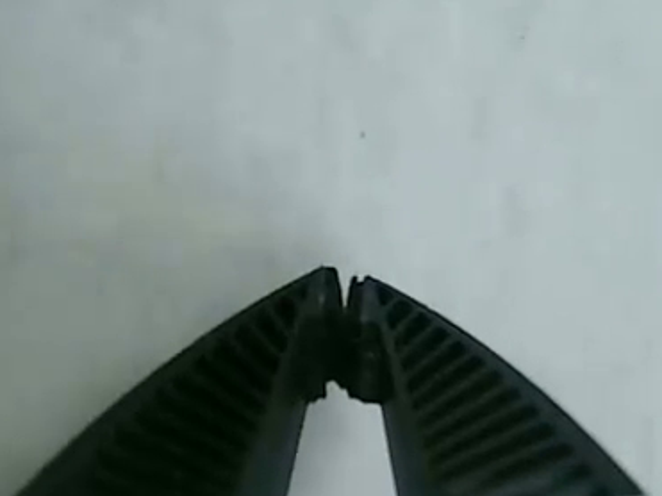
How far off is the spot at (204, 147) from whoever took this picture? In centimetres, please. 15.1 centimetres
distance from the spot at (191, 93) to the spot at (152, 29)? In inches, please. 0.5 inches
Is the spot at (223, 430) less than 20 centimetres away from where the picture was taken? yes
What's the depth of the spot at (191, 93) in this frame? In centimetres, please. 15.1 centimetres
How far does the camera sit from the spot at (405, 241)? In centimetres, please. 15.7 centimetres
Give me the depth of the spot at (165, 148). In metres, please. 0.149 metres
